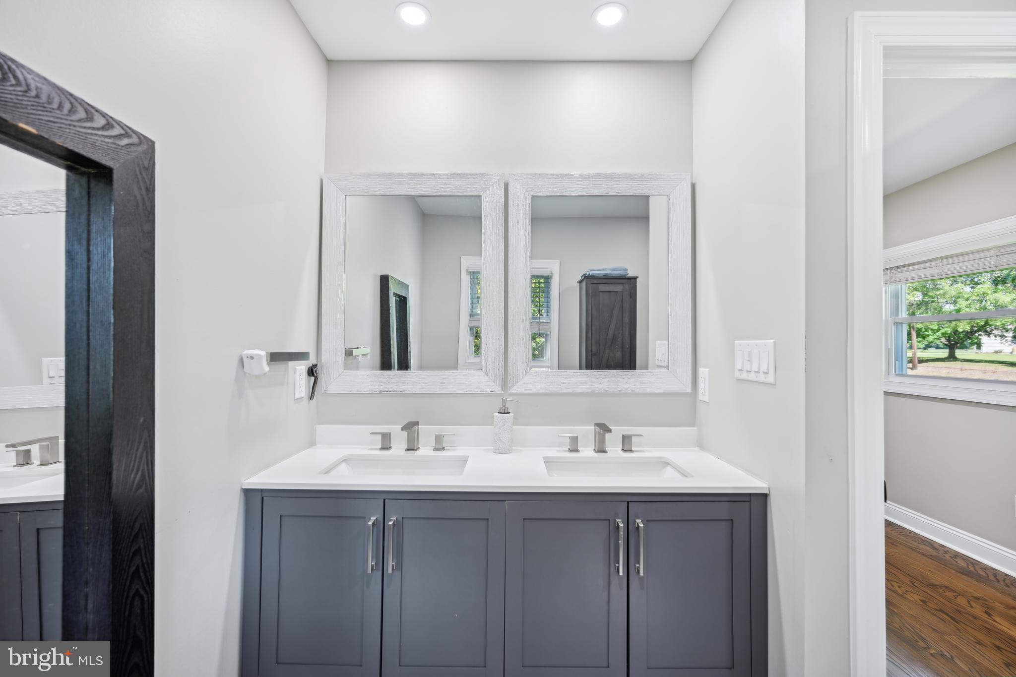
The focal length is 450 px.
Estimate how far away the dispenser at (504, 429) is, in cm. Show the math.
Edge pixels: (504, 397), (502, 453)
Physical size ≈ 21.2 cm
Size in pixels = √((504 - 502)² + (453 - 397)²) = 56 px
Depth = focal length · physical size / size in pixels = 450 · 21.2 / 56 = 170.4 cm
